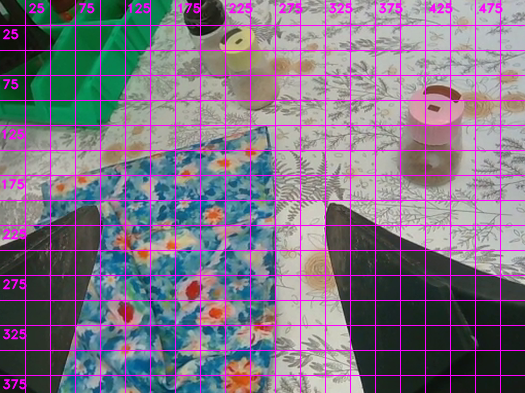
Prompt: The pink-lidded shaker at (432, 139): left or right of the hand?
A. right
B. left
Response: A

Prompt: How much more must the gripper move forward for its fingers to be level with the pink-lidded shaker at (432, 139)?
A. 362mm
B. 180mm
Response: B

